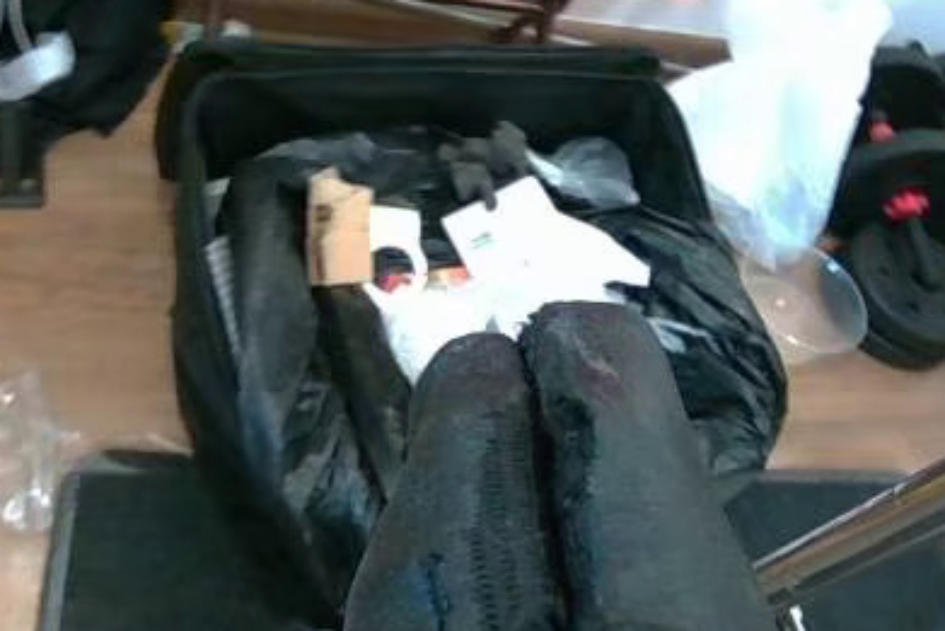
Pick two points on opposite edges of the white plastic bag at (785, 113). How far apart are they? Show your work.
Physical size ≈ 21.0 cm
Endpoints: (683, 80), (851, 134)
Size in pixels = √((851 - 683)² + (134 - 80)²) = 176 px
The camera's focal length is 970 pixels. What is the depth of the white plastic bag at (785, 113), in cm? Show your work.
Depth = focal length × physical size / size in pixels = 970 × 21.0 / 176 = 115.7 cm
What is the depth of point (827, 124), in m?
1.170
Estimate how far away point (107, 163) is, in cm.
100.3
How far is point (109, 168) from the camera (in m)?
1.000
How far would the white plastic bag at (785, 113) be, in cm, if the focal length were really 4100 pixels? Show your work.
Depth = focal length × physical size / size in pixels = 4100 × 21.0 / 176 = 489.2 cm
